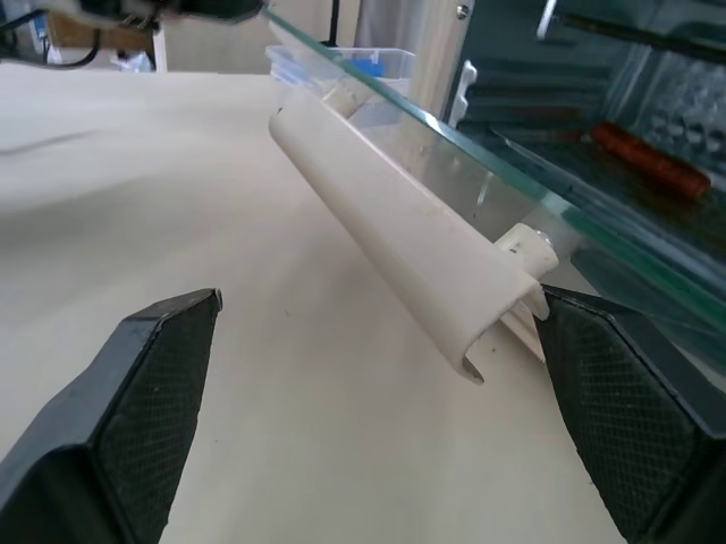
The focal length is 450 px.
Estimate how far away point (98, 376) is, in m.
0.064
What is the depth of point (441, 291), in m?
0.100
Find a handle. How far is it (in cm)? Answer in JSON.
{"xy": [397, 226], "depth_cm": 11.2}
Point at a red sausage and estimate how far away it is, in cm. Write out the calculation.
Position in the image: (647, 155)
Endpoints: (595, 126), (703, 192)
Apparent size = √((703 - 595)² + (192 - 126)²) = 127 px
Actual size ≈ 9.9 cm
Depth = focal length · actual size / apparent size = 450 · 9.9 / 127 = 35.1 cm
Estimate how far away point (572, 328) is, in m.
0.083
